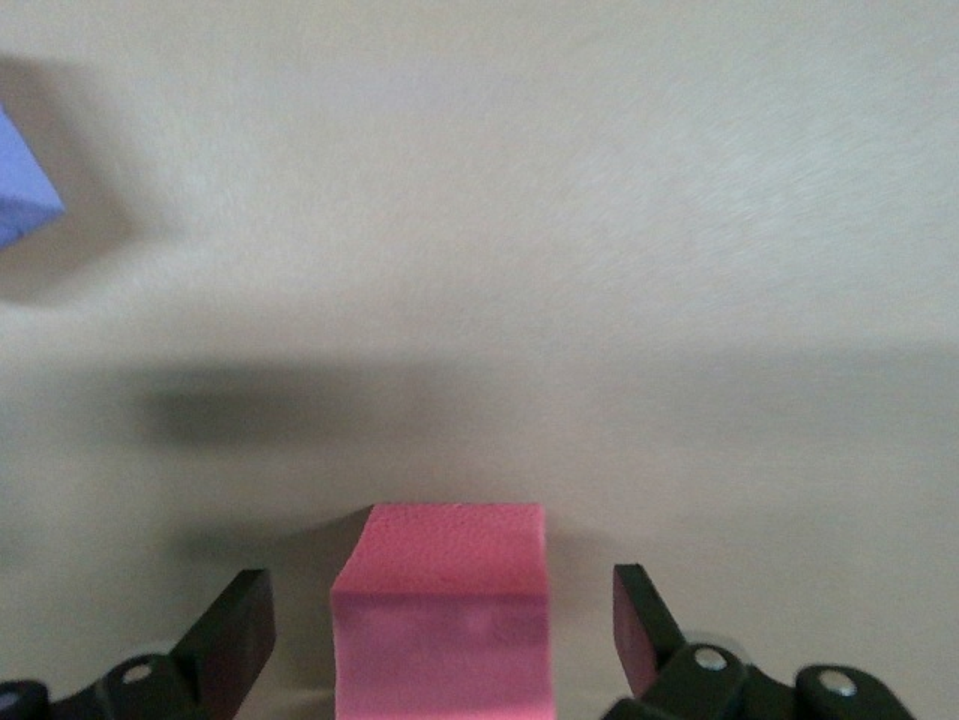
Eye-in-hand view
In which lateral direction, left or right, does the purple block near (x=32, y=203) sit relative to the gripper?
Left.

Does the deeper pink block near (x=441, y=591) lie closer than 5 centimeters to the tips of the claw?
Yes.

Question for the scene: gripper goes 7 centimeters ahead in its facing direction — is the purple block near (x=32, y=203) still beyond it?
No.

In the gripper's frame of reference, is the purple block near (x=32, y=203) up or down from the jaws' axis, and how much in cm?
10.9 centimeters up.

